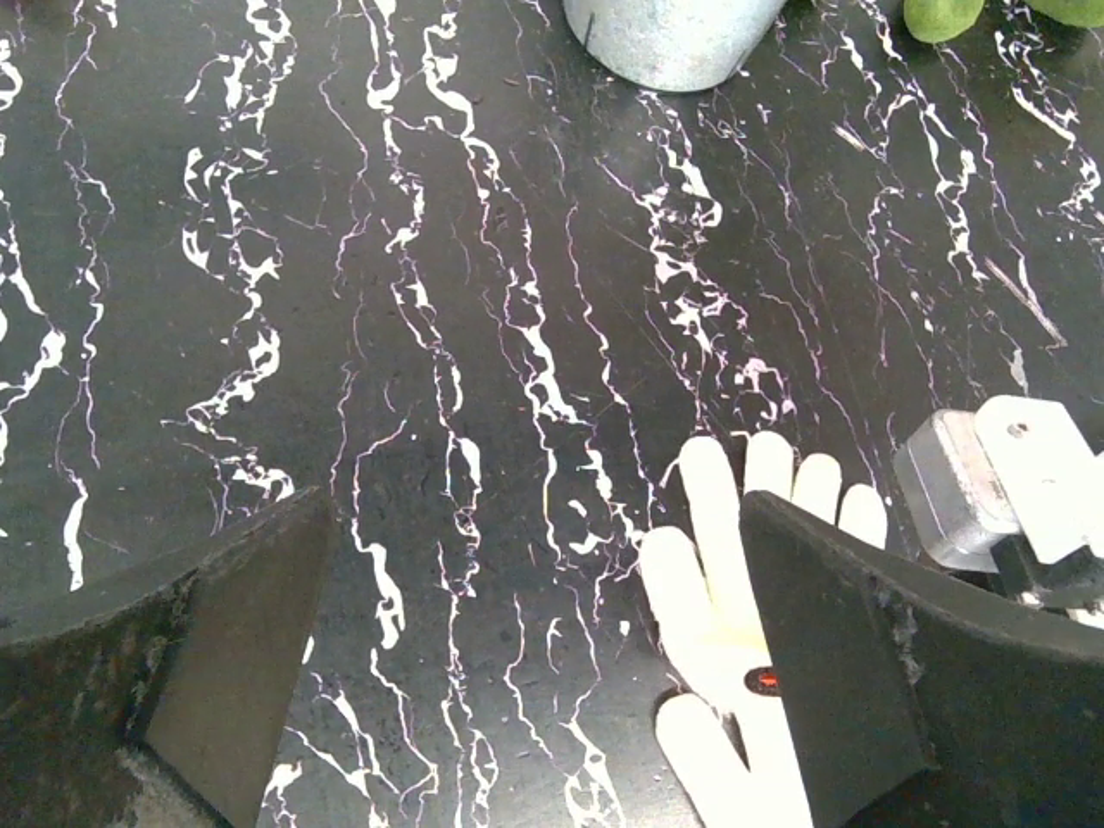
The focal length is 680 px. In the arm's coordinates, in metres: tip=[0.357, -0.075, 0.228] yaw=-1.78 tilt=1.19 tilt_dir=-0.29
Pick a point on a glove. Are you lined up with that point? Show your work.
Glove: at (711, 630)
Spot straight below the gripper: (459, 583)
Gap right in the picture ≈ 0.132 m
Gap up in the picture ≈ -0.023 m
Picture right, in the arm's axes = (cos(yaw), sin(yaw)) = (cos(-1.78), sin(-1.78)) = (-0.208, -0.978)
Picture up, in the arm's axes = (-sin(yaw), cos(yaw)) = (0.978, -0.208)
Move = gap right × picture right + gap up × picture up = 0.132 × (-0.208, -0.978) + (-0.023) × (0.978, -0.208) = (-0.050, -0.124) m
Goal = tip + move = (0.357, -0.075) + (-0.050, -0.124) = (0.307, -0.199) m
Length of the move = √((-0.050)² + (-0.124)²) = 0.134 m
Lined up (within 0.02 m)? 0.134 ≥ 0.02, so no
